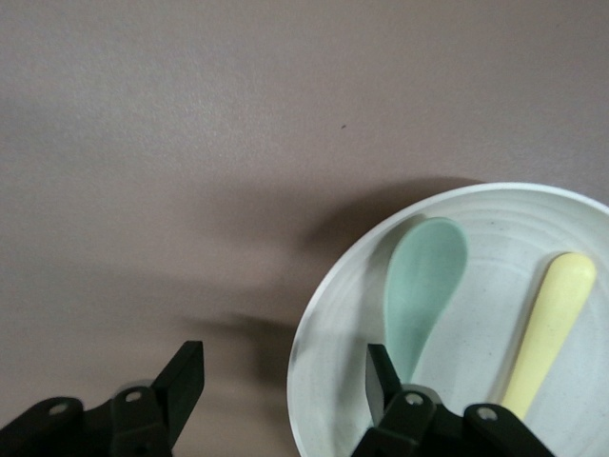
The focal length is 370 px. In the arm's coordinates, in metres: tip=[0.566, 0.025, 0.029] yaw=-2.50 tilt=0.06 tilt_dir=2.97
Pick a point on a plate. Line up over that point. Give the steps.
Plate: pixel (328, 314)
Spot straight below the gripper: (285, 340)
Offset right in the image ≈ 0.023 m
Offset up in the image ≈ 0.015 m
Image right, in the arm's axes = (cos(yaw), sin(yaw)) = (cos(-2.50), sin(-2.50)) = (-0.801, -0.598)
Image up, in the arm's axes = (-sin(yaw), cos(yaw)) = (0.598, -0.801)
Move = offset right × image right + offset up × image up = 0.023 × (-0.801, -0.598) + 0.015 × (0.598, -0.801) = (-0.009, -0.026) m
New position = tip + move = (0.566, 0.025) + (-0.009, -0.026) = (0.557, -0.001) m
Distance to move = √((-0.009)² + (-0.026)²) = 0.028 m
Lined up already (within 0.02 m)? 0.028 ≥ 0.02, so no
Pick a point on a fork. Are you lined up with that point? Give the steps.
Fork: pixel (553, 324)
Spot straight below the gripper: (285, 340)
Offset right in the image ≈ 0.140 m
Offset up in the image ≈ 0.008 m
Image right, in the arm's axes = (cos(yaw), sin(yaw)) = (cos(-2.50), sin(-2.50)) = (-0.801, -0.598)
Image up, in the arm's axes = (-sin(yaw), cos(yaw)) = (0.598, -0.801)
Move = offset right × image right + offset up × image up = 0.140 × (-0.801, -0.598) + 0.008 × (0.598, -0.801) = (-0.107, -0.090) m
New position = tip + move = (0.566, 0.025) + (-0.107, -0.090) = (0.459, -0.065) m
Distance to move = √((-0.107)² + (-0.090)²) = 0.140 m
Lined up (within 0.02 m)? 0.140 ≥ 0.02, so no
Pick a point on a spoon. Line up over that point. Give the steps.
Spoon: pixel (423, 286)
Spot straight below the gripper: (285, 340)
Offset right in the image ≈ 0.071 m
Offset up in the image ≈ 0.031 m
Image right, in the arm's axes = (cos(yaw), sin(yaw)) = (cos(-2.50), sin(-2.50)) = (-0.801, -0.598)
Image up, in the arm's axes = (-sin(yaw), cos(yaw)) = (0.598, -0.801)
Move = offset right × image right + offset up × image up = 0.071 × (-0.801, -0.598) + 0.031 × (0.598, -0.801) = (-0.038, -0.067) m
New position = tip + move = (0.566, 0.025) + (-0.038, -0.067) = (0.528, -0.042) m
Distance to move = √((-0.038)² + (-0.067)²) = 0.077 m
Lined up already (within 0.02 m)? 0.077 ≥ 0.02, so no
